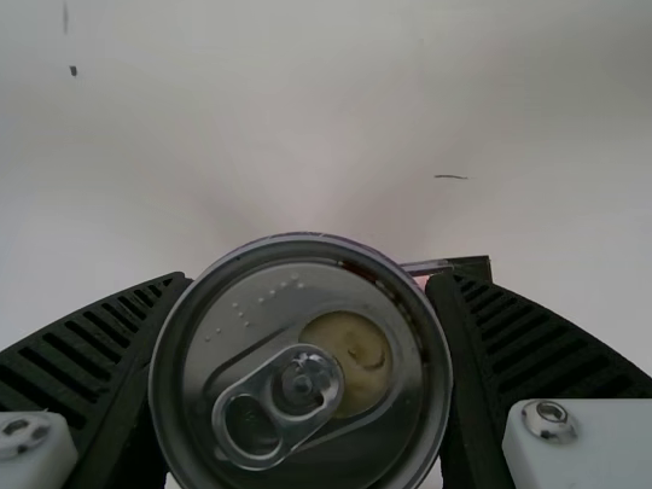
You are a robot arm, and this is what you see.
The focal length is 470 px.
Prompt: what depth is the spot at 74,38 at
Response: 309 millimeters

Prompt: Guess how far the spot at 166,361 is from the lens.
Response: 91 millimeters

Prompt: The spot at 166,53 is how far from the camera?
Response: 313 millimeters

